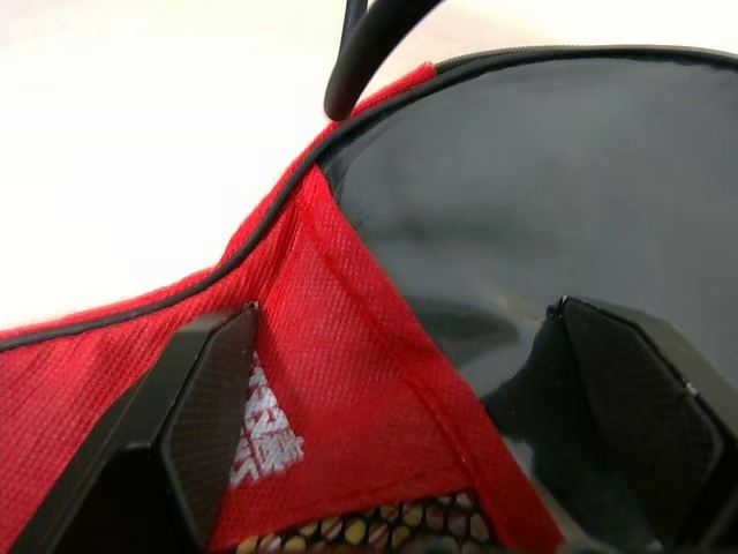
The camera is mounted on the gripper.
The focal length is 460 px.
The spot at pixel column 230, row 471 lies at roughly 7.9cm from the camera.
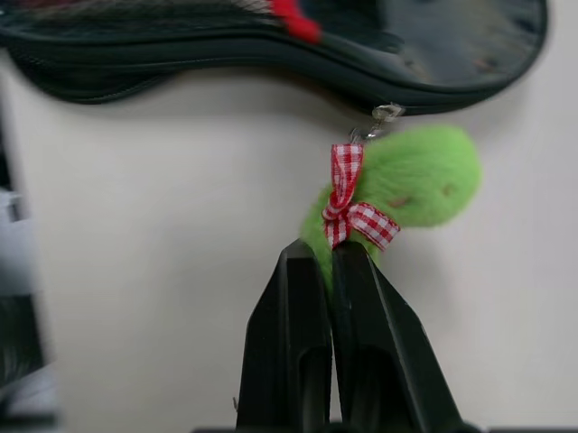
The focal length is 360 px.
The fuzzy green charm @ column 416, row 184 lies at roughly 8.9cm from the camera.
